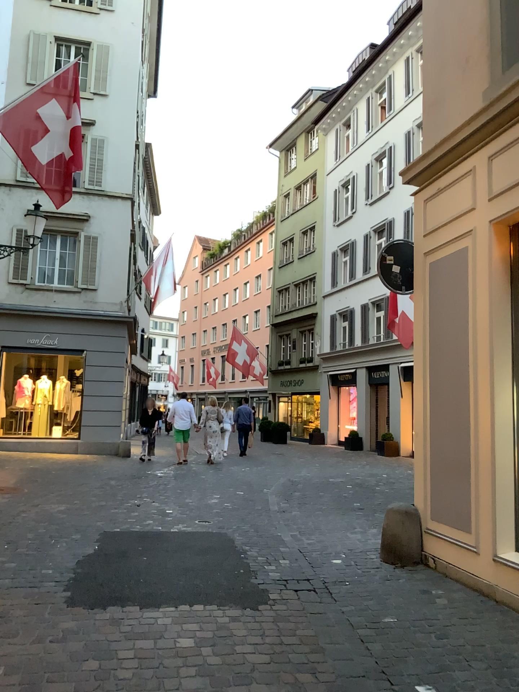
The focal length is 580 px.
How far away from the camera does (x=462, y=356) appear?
458 cm

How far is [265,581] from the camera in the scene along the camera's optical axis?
14.0 feet

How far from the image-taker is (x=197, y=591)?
4027 mm

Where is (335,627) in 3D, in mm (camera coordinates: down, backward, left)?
(1778, -3543, -473)

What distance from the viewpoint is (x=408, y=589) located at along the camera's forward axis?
418 cm

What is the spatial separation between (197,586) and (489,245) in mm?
3355

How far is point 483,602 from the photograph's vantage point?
13.0 ft

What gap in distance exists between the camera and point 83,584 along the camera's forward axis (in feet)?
13.5

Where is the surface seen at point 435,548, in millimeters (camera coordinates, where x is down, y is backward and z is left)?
(1729, -4730, -1454)

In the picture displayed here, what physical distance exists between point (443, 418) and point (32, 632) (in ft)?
11.2

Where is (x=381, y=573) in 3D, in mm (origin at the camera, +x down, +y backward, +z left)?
(1830, -4488, -957)

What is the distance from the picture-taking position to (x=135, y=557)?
15.6 feet

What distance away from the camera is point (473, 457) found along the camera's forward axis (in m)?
4.38

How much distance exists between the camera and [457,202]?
4.89 m
